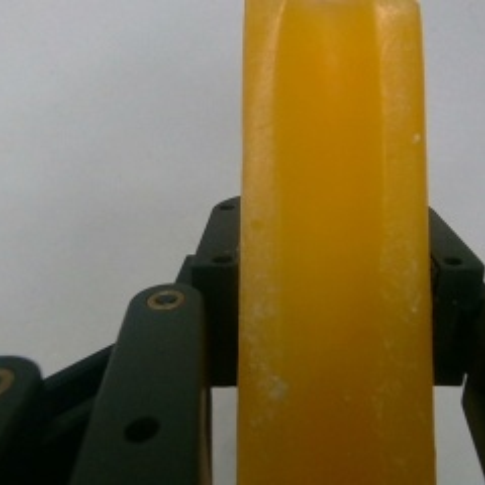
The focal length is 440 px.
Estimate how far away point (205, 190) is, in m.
0.193
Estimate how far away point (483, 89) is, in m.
0.215
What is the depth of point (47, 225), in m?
0.184
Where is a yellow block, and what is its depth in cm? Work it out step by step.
Location: (334, 372)
Endpoints: (241, 242), (427, 242)
Span in the image = 427 − 241 = 186 px
Physical span ≈ 3.2 cm
Depth = focal length × physical span ÷ span in the image = 440 × 3.2 ÷ 186 = 7.6 cm
